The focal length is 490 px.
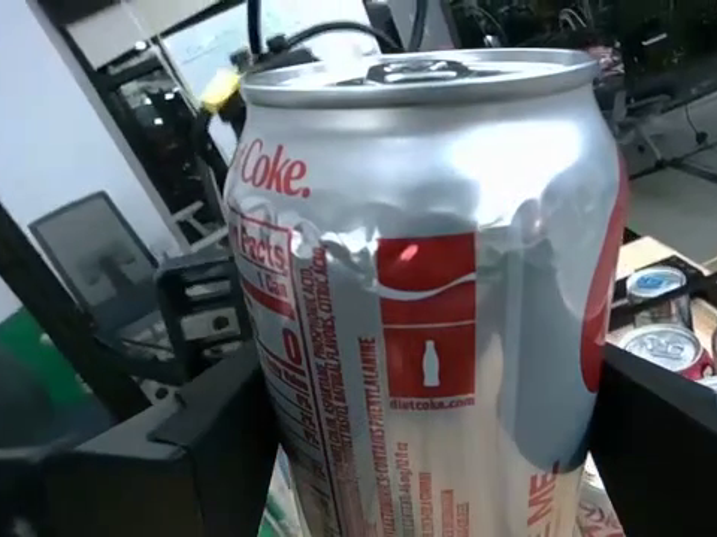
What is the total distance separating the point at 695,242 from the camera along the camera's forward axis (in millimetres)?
2036

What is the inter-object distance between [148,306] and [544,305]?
323.9 centimetres

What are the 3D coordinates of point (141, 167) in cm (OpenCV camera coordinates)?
(-145.6, -68.0, 335.9)

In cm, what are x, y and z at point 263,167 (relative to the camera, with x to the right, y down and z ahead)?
(-1.3, -1.4, 6.9)

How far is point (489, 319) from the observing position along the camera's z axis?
6.4 cm

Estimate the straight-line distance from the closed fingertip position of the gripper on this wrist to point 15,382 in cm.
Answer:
210.2

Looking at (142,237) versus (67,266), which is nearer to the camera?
(67,266)

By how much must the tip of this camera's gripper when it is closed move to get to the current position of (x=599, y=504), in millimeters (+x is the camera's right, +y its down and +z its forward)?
(121, 119, 161)

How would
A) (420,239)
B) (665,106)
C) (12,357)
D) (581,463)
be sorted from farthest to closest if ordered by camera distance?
(665,106) → (12,357) → (581,463) → (420,239)

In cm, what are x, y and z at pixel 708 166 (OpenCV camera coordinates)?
(195.8, -57.3, 254.9)

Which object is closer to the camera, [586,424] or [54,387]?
[586,424]

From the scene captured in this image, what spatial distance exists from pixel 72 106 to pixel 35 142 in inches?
12.34

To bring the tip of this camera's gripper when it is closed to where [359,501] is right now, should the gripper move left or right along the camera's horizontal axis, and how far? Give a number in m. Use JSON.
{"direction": "left", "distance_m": 0.018}

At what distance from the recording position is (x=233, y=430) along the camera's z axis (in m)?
0.07

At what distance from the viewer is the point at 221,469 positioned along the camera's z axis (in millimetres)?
68

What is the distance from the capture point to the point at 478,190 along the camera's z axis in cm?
6.0

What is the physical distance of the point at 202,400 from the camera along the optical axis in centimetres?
7.3

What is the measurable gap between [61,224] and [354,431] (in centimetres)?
340.5

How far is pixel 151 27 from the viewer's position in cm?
314.0

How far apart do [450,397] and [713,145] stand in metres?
3.50

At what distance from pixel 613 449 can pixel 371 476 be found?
0.139ft

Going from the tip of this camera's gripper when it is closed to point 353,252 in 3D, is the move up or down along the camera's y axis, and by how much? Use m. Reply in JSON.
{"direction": "up", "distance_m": 0.021}

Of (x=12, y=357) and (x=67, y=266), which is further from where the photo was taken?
(x=67, y=266)

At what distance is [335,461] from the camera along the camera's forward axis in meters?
0.08

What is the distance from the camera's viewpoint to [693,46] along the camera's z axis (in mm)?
1849

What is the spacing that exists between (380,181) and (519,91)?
22mm

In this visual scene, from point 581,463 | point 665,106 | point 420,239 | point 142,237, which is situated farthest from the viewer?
point 142,237
